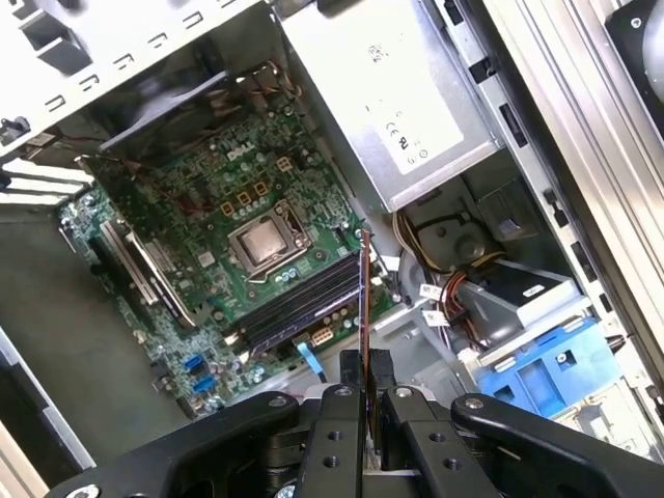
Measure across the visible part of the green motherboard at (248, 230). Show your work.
Physical span ≈ 24.3 cm
Endpoints: (118, 305), (338, 179)
Span in pixels = √((338 − 118)² + (305 − 179)²) = 254 px
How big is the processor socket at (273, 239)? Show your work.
Physical span ≈ 6.8 cm
Endpoints: (239, 262), (299, 223)
Span in pixels = √((299 − 239)² + (262 − 223)²) = 72 px
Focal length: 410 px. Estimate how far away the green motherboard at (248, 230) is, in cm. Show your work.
Distance from the camera = focal length × physical span ÷ span in pixels = 410 × 24.3 ÷ 254 = 39.2 cm
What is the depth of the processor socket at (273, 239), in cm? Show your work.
Distance from the camera = focal length × physical span ÷ span in pixels = 410 × 6.8 ÷ 72 = 38.7 cm
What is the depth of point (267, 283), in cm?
39.5
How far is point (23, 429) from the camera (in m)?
0.243
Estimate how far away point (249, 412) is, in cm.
10.6
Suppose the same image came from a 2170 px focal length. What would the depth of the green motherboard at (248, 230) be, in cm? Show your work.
Distance from the camera = focal length × physical span ÷ span in pixels = 2170 × 24.3 ÷ 254 = 207.6 cm
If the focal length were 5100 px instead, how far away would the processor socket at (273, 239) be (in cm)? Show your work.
Distance from the camera = focal length × physical span ÷ span in pixels = 5100 × 6.8 ÷ 72 = 481.7 cm
